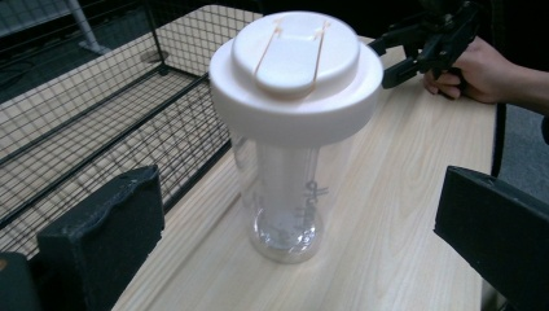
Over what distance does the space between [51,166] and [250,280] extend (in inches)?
10.50

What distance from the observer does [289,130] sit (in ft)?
0.387

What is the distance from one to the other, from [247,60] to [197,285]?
0.189 m

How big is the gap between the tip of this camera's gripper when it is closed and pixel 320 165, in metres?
0.032

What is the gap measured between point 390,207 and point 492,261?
8.40 inches

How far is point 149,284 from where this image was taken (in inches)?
9.03

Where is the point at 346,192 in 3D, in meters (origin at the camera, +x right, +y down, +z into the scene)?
(0.073, 0.038, 0.288)

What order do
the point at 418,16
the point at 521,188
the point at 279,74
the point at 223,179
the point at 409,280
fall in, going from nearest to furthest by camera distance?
the point at 279,74 < the point at 409,280 < the point at 223,179 < the point at 418,16 < the point at 521,188

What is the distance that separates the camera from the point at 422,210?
0.888ft

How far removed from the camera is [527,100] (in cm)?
35.4

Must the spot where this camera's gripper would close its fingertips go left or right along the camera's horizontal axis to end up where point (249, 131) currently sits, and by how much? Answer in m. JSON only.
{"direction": "left", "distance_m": 0.021}

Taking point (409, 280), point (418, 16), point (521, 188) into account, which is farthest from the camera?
point (521, 188)

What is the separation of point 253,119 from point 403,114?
12.14 inches

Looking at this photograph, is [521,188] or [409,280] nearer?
[409,280]

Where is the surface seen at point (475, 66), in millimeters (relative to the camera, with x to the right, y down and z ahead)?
(249, -110, 345)

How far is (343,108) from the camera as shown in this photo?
11.5 cm

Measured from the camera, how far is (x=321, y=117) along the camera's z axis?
114 mm

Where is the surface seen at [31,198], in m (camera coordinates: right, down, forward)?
(-0.141, 0.025, 0.162)

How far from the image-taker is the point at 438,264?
0.234m

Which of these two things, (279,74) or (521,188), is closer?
(279,74)

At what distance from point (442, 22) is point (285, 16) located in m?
0.271

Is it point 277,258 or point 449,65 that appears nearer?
point 277,258

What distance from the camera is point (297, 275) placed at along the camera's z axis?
0.763 feet

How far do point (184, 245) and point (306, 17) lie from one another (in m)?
0.210

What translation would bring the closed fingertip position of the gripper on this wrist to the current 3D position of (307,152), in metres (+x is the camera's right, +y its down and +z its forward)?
(0.006, -0.009, 0.017)

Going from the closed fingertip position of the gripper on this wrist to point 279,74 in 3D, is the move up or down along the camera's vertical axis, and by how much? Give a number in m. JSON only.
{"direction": "up", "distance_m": 0.040}

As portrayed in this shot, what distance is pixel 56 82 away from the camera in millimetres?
439
